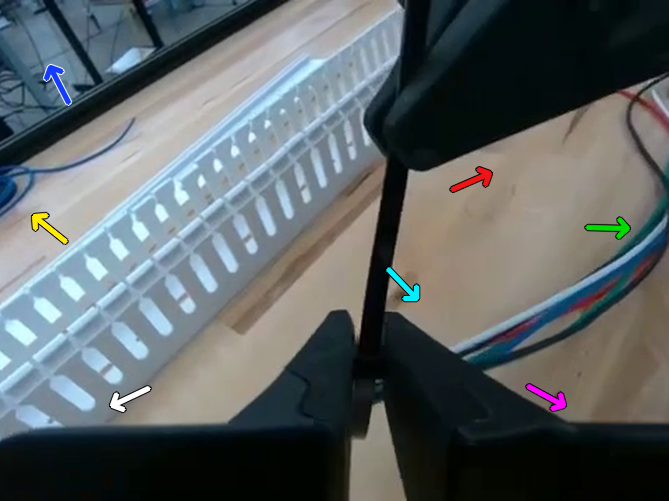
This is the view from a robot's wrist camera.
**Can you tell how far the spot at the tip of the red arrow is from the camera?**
24.6 centimetres

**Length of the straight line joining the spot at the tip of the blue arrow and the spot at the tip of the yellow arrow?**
294.4 centimetres

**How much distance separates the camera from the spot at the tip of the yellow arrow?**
34.3 centimetres

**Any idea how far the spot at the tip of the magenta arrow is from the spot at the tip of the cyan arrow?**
7.0 centimetres

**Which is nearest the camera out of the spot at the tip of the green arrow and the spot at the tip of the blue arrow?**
the spot at the tip of the green arrow

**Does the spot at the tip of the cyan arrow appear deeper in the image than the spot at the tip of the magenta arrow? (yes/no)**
yes

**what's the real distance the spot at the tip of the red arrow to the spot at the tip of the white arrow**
21.7 centimetres

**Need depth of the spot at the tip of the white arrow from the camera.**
18.9 centimetres

